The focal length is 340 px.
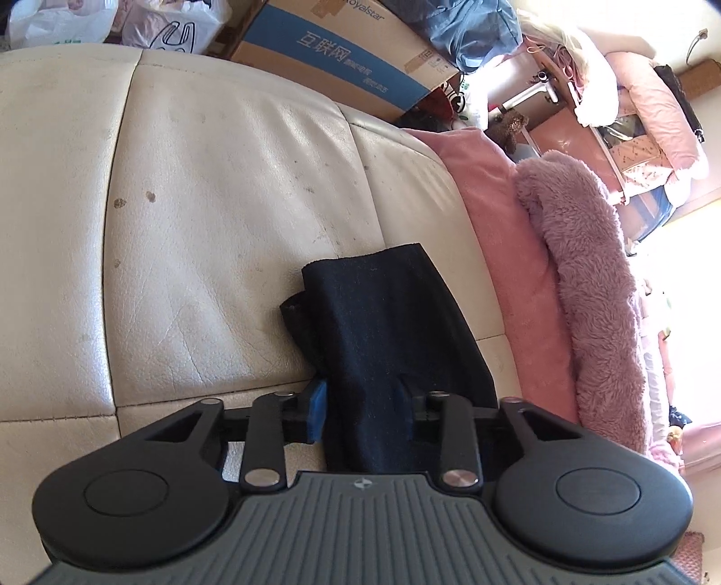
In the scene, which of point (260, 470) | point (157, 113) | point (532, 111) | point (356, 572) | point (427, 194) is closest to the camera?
point (356, 572)

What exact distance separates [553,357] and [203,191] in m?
0.414

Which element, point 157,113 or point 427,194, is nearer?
point 157,113

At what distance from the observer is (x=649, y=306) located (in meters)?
1.491

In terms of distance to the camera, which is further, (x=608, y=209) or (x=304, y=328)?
(x=608, y=209)

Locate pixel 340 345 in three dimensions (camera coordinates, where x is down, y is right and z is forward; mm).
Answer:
(22, -10, 163)

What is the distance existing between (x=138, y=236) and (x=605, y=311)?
0.450 meters

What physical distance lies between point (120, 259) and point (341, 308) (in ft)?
0.362

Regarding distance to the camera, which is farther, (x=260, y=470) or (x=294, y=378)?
(x=294, y=378)

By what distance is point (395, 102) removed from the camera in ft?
3.507

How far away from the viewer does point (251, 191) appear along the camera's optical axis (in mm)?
177

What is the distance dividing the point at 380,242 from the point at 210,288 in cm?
13.2

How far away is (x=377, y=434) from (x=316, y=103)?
0.834 feet

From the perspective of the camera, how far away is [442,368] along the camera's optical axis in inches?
8.15

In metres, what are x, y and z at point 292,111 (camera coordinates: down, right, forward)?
(-0.143, -0.051, 0.221)

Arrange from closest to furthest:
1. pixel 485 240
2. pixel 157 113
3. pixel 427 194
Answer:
pixel 157 113 < pixel 427 194 < pixel 485 240

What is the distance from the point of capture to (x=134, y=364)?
0.357ft

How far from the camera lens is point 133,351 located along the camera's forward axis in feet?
0.361

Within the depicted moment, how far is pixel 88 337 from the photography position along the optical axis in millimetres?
97

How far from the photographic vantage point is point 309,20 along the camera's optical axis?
653 mm

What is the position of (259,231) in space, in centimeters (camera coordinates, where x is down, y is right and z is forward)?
(-3.8, -5.5, 17.3)

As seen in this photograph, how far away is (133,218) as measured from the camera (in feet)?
0.401

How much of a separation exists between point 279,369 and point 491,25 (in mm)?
1171
